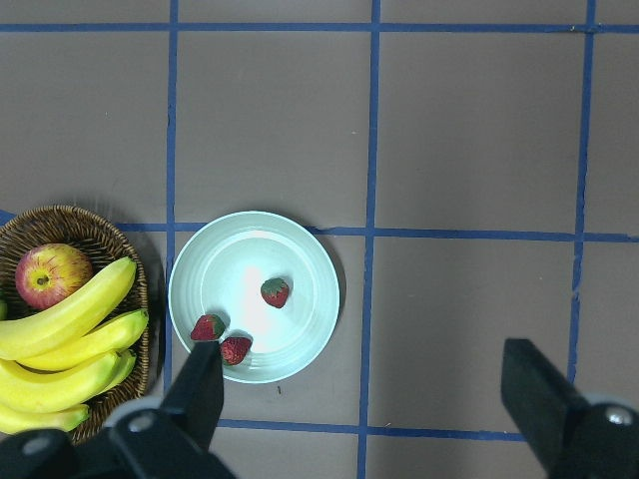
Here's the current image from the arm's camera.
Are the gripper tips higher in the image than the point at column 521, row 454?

yes

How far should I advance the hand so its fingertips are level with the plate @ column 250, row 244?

38.0 centimeters

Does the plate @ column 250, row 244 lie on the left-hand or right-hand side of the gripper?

left

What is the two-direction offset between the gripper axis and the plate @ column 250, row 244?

11.0 centimeters left / 4.9 centimeters down

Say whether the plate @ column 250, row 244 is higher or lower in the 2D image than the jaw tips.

higher

